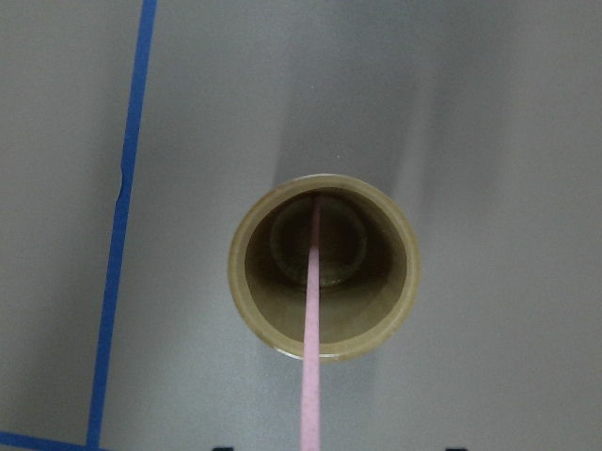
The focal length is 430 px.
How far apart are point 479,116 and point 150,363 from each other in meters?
0.298

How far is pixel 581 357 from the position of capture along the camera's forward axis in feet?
1.031

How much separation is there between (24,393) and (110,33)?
0.897 ft

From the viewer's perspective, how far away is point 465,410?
319 millimetres

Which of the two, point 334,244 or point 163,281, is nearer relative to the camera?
point 334,244

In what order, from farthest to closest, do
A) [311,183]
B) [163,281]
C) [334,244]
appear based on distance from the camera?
[163,281]
[334,244]
[311,183]

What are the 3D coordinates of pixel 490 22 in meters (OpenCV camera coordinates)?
(0.131, -0.140, 0.301)

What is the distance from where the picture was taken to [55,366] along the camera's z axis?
1.063ft

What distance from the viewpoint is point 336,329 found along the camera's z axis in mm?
211

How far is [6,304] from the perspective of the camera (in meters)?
0.322

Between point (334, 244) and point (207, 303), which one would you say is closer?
point (334, 244)

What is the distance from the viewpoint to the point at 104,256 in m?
0.318

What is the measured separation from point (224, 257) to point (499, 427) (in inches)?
9.34

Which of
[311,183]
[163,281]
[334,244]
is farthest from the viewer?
[163,281]

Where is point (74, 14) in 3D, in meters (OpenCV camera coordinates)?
(-0.161, -0.149, 0.307)

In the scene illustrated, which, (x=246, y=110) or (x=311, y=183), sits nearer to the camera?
(x=311, y=183)

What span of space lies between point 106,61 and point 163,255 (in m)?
0.144

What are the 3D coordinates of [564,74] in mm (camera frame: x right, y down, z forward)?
(183, -104, 302)

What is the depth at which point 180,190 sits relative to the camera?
31.4 cm

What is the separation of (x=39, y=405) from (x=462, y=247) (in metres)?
0.335

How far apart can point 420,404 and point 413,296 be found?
0.171 meters

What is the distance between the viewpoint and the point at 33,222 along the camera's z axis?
318 millimetres

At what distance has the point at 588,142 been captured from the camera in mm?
305
